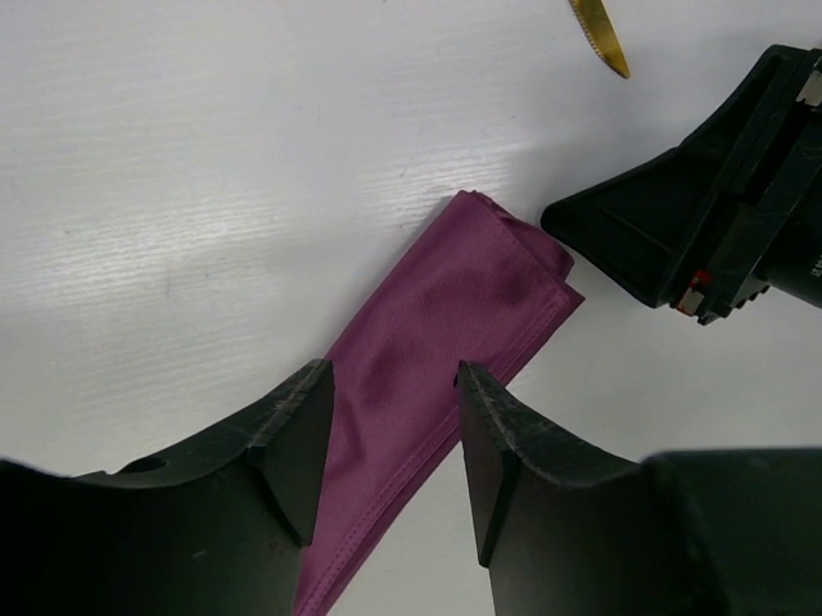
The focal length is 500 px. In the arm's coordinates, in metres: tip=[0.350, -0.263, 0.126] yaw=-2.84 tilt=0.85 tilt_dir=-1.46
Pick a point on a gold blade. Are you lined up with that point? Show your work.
Gold blade: pixel (597, 26)
Spot straight below the gripper: (361, 336)
Offset right in the image ~ 0.130 m
Offset up in the image ~ 0.164 m
Image right, in the arm's axes = (cos(yaw), sin(yaw)) = (cos(-2.84), sin(-2.84)) = (-0.955, -0.297)
Image up, in the arm's axes = (-sin(yaw), cos(yaw)) = (0.297, -0.955)
Move = offset right * image right + offset up * image up = 0.130 * (-0.955, -0.297) + 0.164 * (0.297, -0.955) = (-0.075, -0.195) m
New position = tip + move = (0.350, -0.263) + (-0.075, -0.195) = (0.275, -0.458) m
Distance to move = sqrt((-0.075)**2 + (-0.195)**2) = 0.209 m
Lined up (within 0.02 m)? 0.209 >= 0.02, so no
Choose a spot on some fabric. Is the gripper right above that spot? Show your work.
Fabric: pixel (478, 291)
Spot straight below the gripper: (361, 336)
Offset right in the image ~ 0.058 m
Offset up in the image ~ 0.022 m
Image right, in the arm's axes = (cos(yaw), sin(yaw)) = (cos(-2.84), sin(-2.84)) = (-0.955, -0.297)
Image up, in the arm's axes = (-sin(yaw), cos(yaw)) = (0.297, -0.955)
Move = offset right * image right + offset up * image up = 0.058 * (-0.955, -0.297) + 0.022 * (0.297, -0.955) = (-0.049, -0.038) m
New position = tip + move = (0.350, -0.263) + (-0.049, -0.038) = (0.301, -0.301) m
Distance to move = sqrt((-0.049)**2 + (-0.038)**2) = 0.062 m
Lined up (within 0.02 m)? 0.062 >= 0.02, so no
